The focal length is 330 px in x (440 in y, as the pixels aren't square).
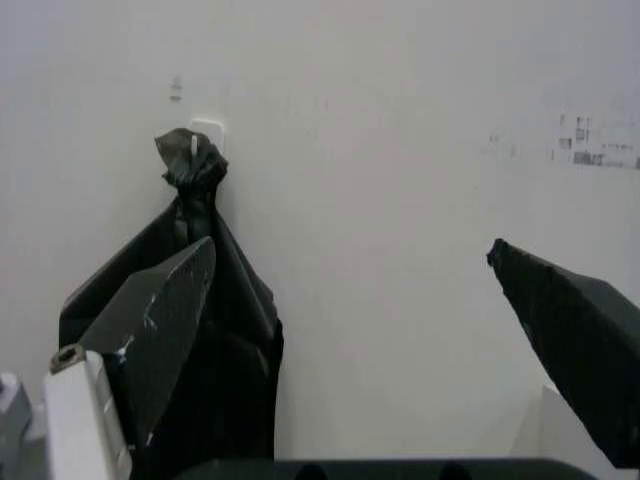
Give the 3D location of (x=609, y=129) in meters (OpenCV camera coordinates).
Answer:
(0.399, -0.116, 0.437)

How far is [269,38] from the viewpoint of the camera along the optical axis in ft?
1.504

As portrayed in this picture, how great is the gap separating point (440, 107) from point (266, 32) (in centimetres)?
25.6

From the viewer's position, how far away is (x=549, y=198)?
43.8 centimetres

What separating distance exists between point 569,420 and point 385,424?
21.3cm

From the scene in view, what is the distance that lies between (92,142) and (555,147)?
65.0cm

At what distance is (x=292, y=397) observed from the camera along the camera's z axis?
1.473ft

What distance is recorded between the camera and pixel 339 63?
454 millimetres

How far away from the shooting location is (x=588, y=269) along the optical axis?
1.422 ft

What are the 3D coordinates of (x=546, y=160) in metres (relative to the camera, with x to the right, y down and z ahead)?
(0.315, -0.085, 0.440)

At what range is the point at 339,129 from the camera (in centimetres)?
45.3

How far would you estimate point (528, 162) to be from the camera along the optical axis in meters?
0.441

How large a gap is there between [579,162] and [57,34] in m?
0.751

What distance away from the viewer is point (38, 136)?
1.534 feet

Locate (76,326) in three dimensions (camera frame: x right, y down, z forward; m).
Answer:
(-0.295, 0.077, 0.397)

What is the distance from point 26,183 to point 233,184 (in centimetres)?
30.3

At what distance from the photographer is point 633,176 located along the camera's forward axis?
1.424ft

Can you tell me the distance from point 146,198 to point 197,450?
266 millimetres
